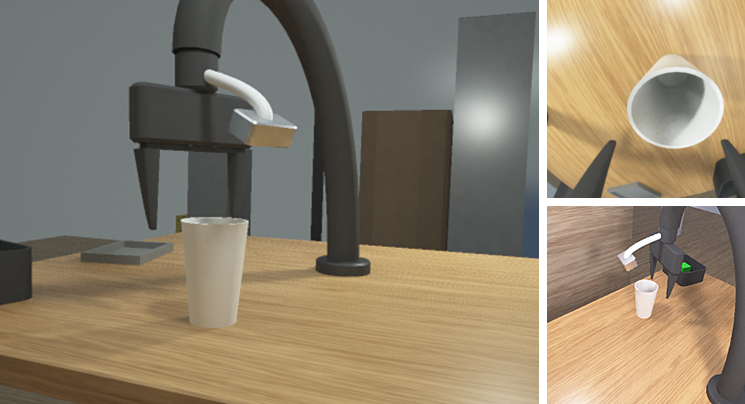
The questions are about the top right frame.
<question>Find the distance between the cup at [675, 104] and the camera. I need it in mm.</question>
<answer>~161 millimetres.</answer>
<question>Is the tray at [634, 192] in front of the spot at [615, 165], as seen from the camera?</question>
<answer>No.</answer>
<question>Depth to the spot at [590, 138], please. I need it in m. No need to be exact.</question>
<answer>~0.29 metres.</answer>
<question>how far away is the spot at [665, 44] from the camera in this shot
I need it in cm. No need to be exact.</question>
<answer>~17 centimetres.</answer>
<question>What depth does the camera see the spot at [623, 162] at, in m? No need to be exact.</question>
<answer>~0.31 metres.</answer>
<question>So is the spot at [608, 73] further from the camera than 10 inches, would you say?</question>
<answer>No.</answer>
